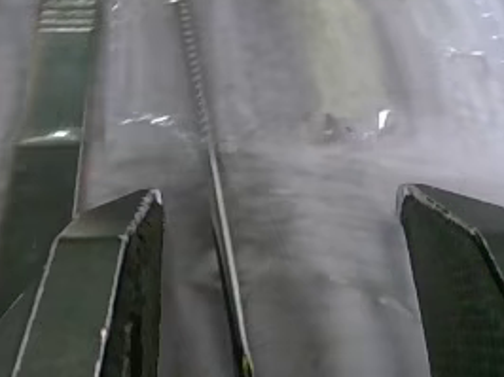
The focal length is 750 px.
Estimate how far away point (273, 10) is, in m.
0.128
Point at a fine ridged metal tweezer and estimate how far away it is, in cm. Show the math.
Location: (46, 171)
Opposite edges: (30, 68), (92, 79)
Size in pixels = sqrt((92 - 30)^2 + (79 - 68)^2) = 63 px
Physical size ≈ 1.0 cm
Depth = focal length * physical size / size in pixels = 750 * 1.0 / 63 = 11.9 cm
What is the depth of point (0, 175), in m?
0.111
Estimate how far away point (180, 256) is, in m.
0.104
